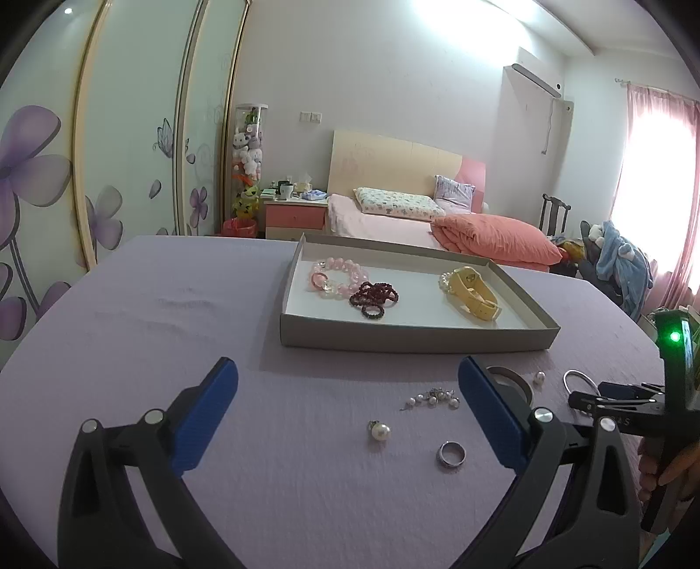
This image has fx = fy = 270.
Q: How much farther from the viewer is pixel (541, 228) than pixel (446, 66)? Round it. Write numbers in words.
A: forty-three centimetres
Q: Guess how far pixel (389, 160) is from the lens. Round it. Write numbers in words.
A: two hundred nine centimetres
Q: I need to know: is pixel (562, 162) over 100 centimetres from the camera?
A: yes
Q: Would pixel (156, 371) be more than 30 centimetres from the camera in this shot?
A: no
